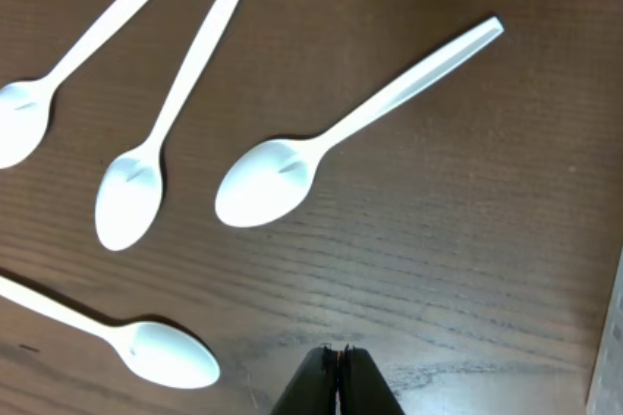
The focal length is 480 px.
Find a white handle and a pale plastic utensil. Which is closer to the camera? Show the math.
White handle: at (453, 54), depth ≈ 22.4 cm
Pale plastic utensil: at (167, 357), depth ≈ 27.2 cm
Depths: 22.4 < 27.2
Closer to the camera: white handle
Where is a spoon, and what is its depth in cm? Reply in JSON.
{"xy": [267, 181], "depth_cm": 24.7}
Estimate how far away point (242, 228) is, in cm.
25.5
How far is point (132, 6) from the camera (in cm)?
24.8
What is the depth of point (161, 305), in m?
0.271
